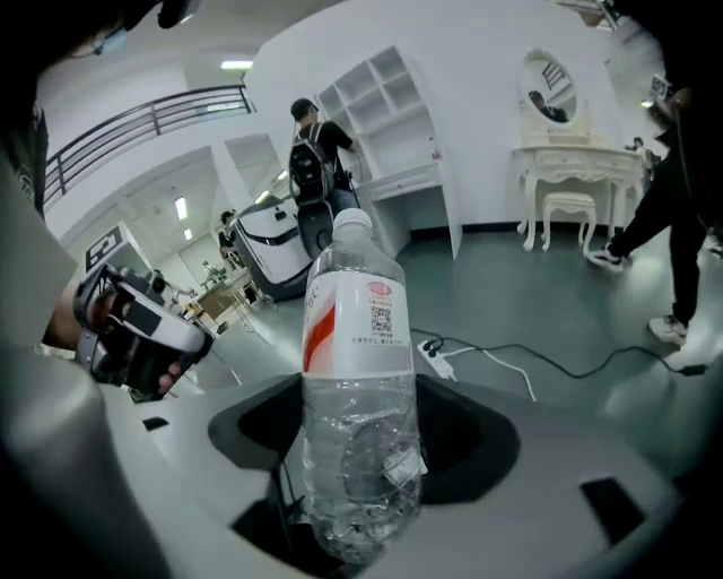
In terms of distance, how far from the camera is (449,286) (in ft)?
3.310

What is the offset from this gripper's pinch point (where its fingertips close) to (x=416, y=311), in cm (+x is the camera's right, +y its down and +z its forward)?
(33.5, 5.4, 84.2)

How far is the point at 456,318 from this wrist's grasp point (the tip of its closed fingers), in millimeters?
854

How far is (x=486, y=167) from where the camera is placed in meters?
1.045

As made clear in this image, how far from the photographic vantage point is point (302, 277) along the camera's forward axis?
5.373 feet

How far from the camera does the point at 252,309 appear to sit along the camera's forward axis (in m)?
2.033

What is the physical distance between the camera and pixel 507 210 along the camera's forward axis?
114.2 centimetres

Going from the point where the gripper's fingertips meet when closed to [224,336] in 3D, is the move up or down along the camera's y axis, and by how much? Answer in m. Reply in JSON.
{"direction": "down", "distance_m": 0.472}

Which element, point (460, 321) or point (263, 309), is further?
point (263, 309)

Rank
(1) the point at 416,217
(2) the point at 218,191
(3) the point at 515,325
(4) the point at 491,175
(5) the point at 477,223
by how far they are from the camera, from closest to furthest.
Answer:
(3) the point at 515,325, (4) the point at 491,175, (5) the point at 477,223, (1) the point at 416,217, (2) the point at 218,191

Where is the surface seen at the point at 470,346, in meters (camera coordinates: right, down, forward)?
(0.480, 0.231, 0.642)

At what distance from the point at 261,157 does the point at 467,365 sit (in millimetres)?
4486

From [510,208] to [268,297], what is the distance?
8.565 feet

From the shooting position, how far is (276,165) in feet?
11.685

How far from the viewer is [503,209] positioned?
1.163 m

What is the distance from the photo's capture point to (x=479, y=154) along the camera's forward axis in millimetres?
1005

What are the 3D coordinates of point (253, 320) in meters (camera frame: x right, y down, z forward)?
(-1.174, 0.307, 1.713)

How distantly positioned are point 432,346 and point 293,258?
4.744 ft

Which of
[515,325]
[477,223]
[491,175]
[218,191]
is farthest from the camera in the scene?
[218,191]

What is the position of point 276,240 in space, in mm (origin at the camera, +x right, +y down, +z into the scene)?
(-779, -496, 1475)

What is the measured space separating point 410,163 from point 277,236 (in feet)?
4.639

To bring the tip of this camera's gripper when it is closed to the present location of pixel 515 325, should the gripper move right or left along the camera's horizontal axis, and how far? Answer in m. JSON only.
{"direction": "right", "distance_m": 0.721}

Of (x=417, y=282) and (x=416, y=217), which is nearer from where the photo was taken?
(x=417, y=282)

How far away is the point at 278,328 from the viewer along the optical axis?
1.375 m

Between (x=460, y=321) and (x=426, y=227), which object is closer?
(x=460, y=321)

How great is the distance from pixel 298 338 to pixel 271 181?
5.526 meters

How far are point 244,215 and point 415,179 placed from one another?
147.6cm
